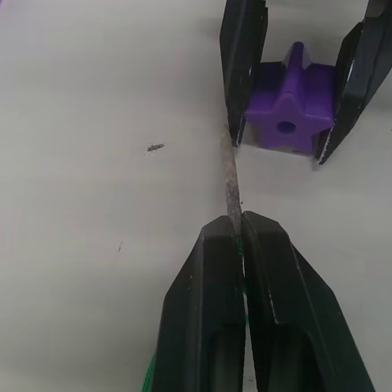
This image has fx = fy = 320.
### Would pixel <232, 237> be farther from the viewpoint than pixel <299, 172>? (Y/N)
N

### What's the z-distance of pixel <237, 65> from the camera? Roughly is fine.
I'd estimate 11 cm.

### What's the camera's distance to pixel <147, 159>? Roughly is fine.
About 13 cm from the camera.

### depth of pixel <263, 112>
Roughly is fine.
The camera is 11 cm from pixel <263, 112>.

